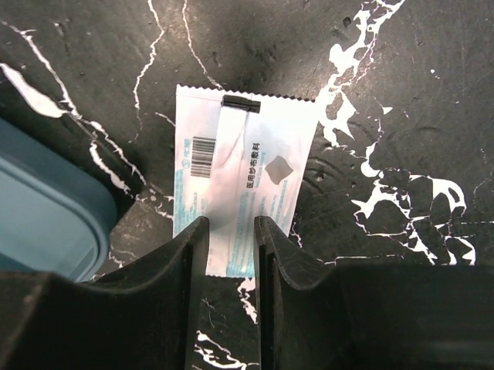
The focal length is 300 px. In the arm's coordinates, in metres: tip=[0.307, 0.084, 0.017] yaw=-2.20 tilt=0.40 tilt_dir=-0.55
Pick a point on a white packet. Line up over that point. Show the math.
White packet: pixel (213, 184)
Where the gripper would land: (231, 219)
Gap right in the image ≈ -0.008 m
Gap up in the image ≈ 0.019 m
Image right, in the arm's axes = (cos(yaw), sin(yaw)) = (cos(-2.20), sin(-2.20)) = (-0.589, -0.808)
Image up, in the arm's axes = (-sin(yaw), cos(yaw)) = (0.808, -0.589)
Move = gap right · image right + gap up · image up = -0.008 · (-0.589, -0.808) + 0.019 · (0.808, -0.589) = (0.020, -0.005) m
Target = tip + move = (0.307, 0.084) + (0.020, -0.005) = (0.327, 0.079) m
Length of the move = √(0.020² + (-0.005)²) = 0.021 m
Lined up to begin with (within 0.02 m)? 0.021 ≥ 0.02, so no
